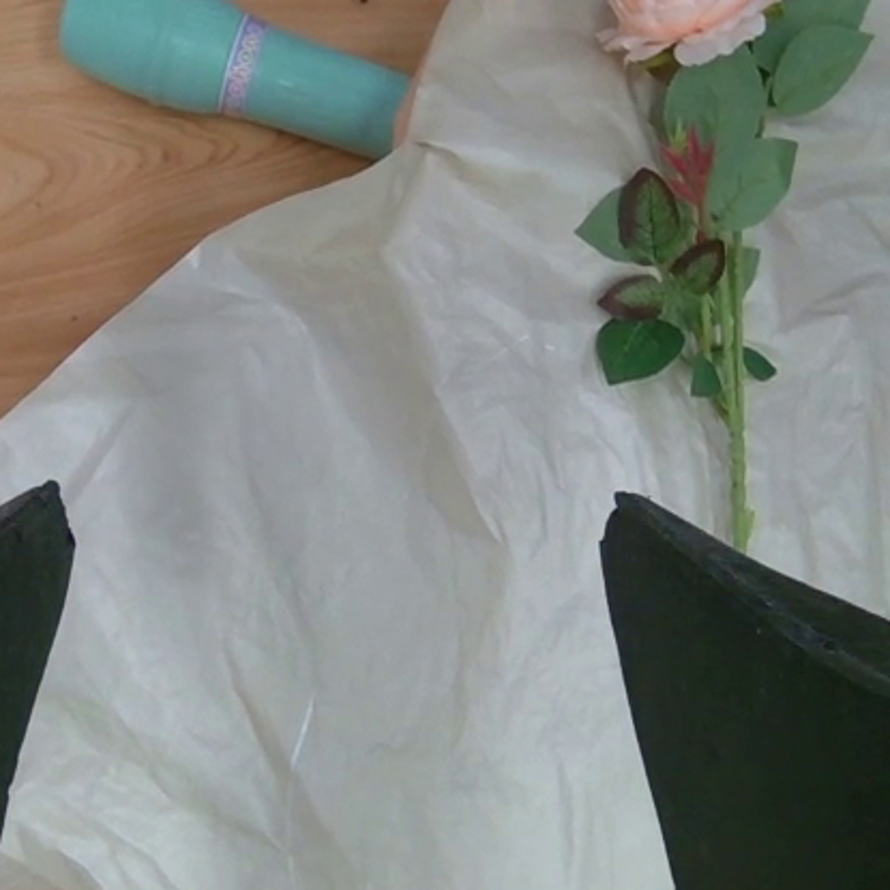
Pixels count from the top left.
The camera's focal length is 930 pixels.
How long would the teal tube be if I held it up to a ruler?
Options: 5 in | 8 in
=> 5 in
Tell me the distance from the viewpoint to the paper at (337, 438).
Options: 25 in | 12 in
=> 12 in
